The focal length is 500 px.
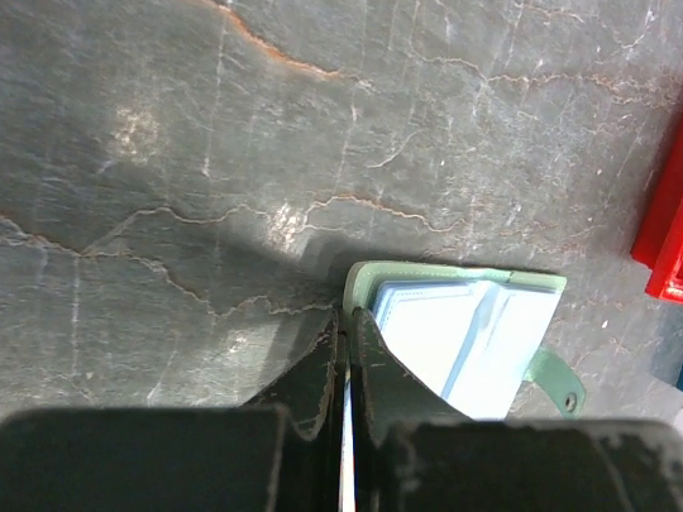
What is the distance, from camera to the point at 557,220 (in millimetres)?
230

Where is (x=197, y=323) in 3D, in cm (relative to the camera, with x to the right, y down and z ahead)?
(-3.8, 1.8, 13.1)

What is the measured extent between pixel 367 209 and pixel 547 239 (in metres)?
0.119

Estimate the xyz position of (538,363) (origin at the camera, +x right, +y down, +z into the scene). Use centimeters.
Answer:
(11.1, 6.1, 27.6)

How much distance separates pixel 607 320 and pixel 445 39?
259 millimetres

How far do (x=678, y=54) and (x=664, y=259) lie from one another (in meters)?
0.106

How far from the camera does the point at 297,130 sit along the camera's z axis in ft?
0.417

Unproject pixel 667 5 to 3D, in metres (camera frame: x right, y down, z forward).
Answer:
(0.145, -0.112, 0.215)

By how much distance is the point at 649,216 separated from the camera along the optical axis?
0.295 m

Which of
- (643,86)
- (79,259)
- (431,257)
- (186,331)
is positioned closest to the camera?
(79,259)

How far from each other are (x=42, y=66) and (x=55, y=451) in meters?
0.082

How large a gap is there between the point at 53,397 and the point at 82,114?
65mm

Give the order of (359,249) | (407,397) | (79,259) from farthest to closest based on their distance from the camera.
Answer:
1. (359,249)
2. (79,259)
3. (407,397)

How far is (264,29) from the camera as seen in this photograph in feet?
0.366

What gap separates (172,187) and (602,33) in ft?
0.586

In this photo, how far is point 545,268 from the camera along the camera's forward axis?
9.51 inches

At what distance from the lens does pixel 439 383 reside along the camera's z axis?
20.3 centimetres

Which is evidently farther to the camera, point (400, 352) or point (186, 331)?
point (400, 352)

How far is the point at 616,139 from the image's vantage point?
235mm

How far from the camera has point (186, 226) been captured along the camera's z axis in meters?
0.119

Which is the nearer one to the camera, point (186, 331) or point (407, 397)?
point (407, 397)

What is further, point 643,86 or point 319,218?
point 643,86

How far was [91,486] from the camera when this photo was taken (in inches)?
1.22
